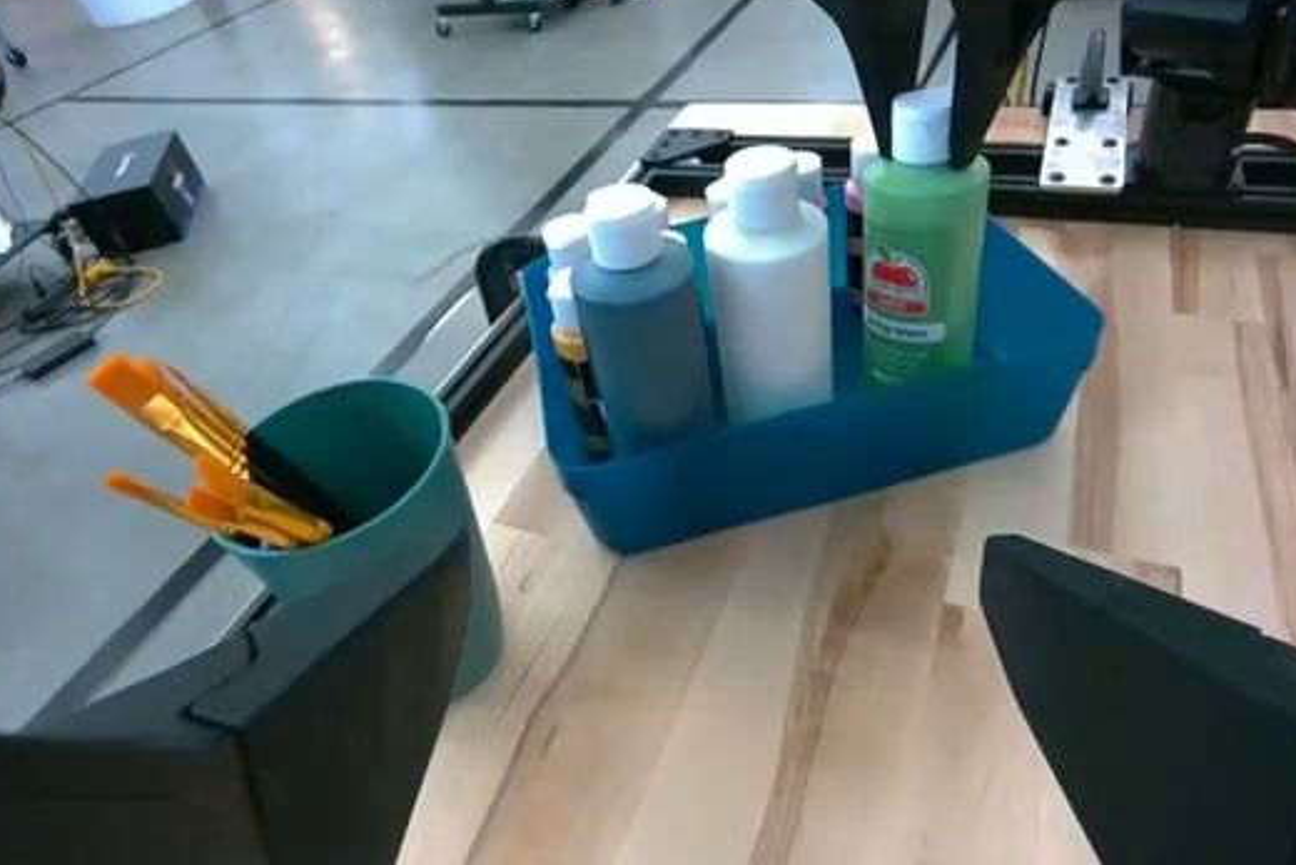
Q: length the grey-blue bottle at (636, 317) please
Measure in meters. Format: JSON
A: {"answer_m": 0.104}
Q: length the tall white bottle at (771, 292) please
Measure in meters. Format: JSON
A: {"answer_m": 0.111}
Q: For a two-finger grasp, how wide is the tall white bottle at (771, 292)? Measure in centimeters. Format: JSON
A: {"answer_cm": 4.6}
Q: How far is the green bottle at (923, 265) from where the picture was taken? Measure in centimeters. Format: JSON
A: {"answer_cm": 32.7}
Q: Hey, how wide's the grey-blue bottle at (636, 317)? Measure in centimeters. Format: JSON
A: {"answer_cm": 4.6}
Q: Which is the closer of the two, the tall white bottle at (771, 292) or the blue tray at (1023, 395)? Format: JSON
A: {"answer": "tall white bottle"}
